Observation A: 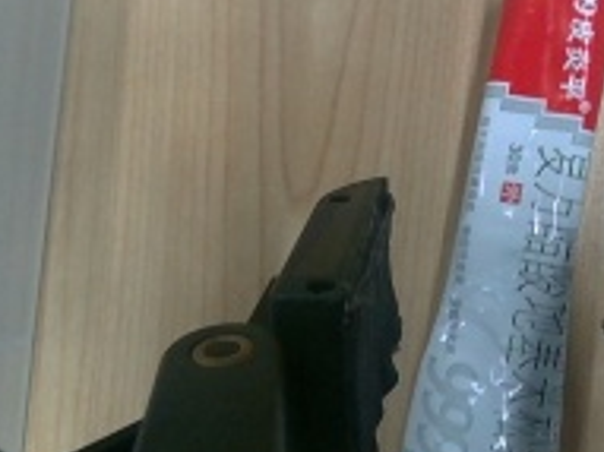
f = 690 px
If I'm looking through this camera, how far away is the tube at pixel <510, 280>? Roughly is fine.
It's 117 mm away.

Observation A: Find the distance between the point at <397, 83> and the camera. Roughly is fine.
It's roughly 139 mm from the lens.

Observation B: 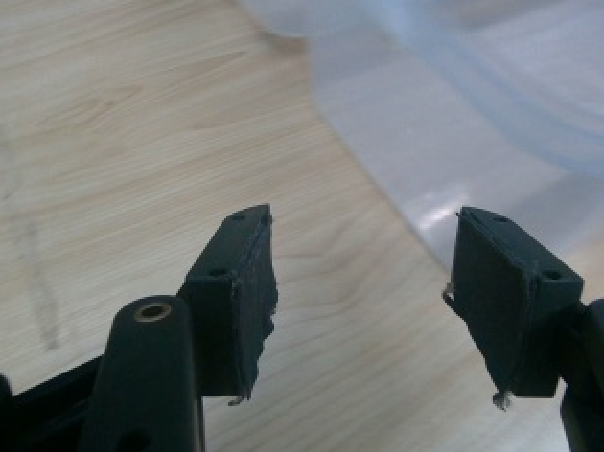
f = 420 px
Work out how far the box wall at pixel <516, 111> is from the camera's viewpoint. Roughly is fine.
Approximately 249 mm.

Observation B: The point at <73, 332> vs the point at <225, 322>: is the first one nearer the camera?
No

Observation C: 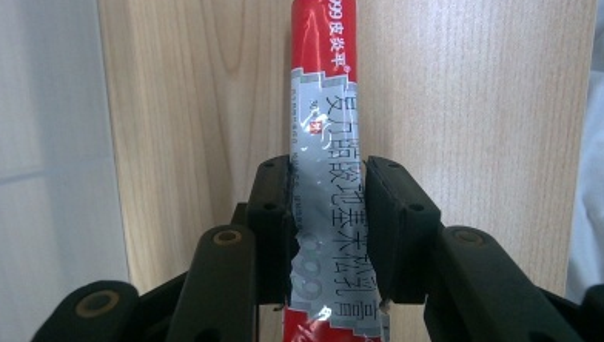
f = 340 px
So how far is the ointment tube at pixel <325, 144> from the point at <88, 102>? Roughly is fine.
About 108 mm, straight-line.

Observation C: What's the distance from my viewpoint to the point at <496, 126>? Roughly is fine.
I'd estimate 122 mm.

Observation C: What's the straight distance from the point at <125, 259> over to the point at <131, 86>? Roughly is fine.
I get 77 mm.

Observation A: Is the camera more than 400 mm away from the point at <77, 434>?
No

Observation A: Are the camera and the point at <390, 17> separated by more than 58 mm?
Yes

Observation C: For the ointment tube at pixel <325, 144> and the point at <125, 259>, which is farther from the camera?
It's the point at <125, 259>.

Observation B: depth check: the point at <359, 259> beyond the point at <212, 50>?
No

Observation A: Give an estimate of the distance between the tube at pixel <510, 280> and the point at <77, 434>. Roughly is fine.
That's roughly 97 mm.

